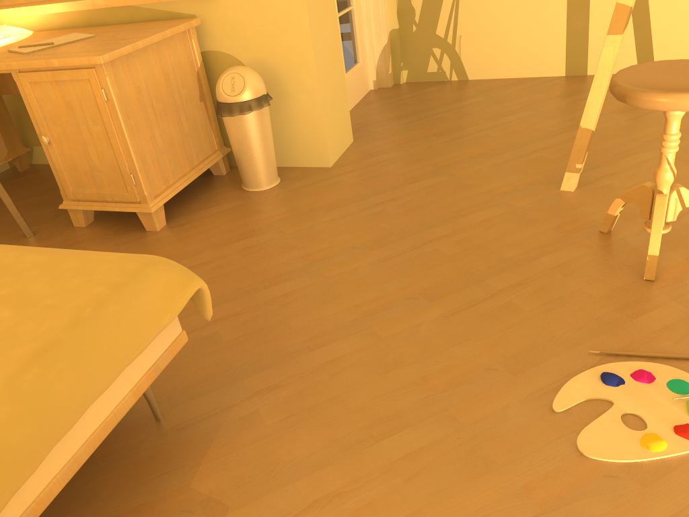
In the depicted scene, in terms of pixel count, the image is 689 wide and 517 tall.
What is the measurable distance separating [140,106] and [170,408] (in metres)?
1.33

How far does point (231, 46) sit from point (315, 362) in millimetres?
1677

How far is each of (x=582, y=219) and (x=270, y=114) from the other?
1475mm

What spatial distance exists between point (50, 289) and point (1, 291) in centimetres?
12

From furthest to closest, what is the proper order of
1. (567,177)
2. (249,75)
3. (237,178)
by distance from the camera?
(237,178) > (249,75) > (567,177)

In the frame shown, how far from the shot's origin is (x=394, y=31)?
3.77 m

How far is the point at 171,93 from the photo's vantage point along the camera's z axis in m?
2.55

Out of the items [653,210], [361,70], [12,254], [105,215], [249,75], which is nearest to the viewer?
[12,254]

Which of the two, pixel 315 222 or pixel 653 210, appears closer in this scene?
pixel 653 210

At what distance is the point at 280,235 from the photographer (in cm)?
232

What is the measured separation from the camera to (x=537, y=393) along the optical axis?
4.72 ft

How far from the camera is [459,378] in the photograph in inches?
59.7

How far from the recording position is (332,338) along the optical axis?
1.73 meters

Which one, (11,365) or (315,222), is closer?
(11,365)

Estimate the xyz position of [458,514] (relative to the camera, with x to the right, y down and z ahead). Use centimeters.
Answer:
(23, 51, 119)

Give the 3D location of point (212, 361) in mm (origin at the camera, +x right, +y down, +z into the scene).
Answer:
(-378, 295, 1705)

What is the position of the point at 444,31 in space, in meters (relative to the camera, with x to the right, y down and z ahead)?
(0.62, -1.41, 3.70)

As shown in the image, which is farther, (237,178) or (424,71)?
(424,71)

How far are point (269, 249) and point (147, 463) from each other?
38.9 inches

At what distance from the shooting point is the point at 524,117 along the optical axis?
10.1 feet

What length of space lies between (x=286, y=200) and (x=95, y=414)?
1491mm

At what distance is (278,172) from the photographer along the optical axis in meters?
2.88

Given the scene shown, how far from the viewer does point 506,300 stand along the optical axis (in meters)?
1.77
